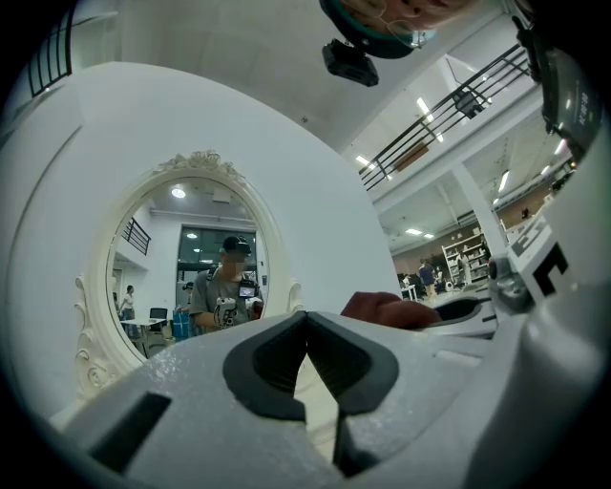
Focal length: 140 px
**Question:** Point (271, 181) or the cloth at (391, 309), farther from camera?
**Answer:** point (271, 181)

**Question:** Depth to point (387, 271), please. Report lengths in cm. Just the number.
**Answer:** 79.2

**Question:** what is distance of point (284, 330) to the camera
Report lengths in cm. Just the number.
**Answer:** 7.9

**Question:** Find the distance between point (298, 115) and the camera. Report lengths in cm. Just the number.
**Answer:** 336.8

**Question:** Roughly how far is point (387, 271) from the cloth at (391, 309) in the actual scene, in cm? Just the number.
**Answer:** 78.2

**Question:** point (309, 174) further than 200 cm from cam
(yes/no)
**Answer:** No

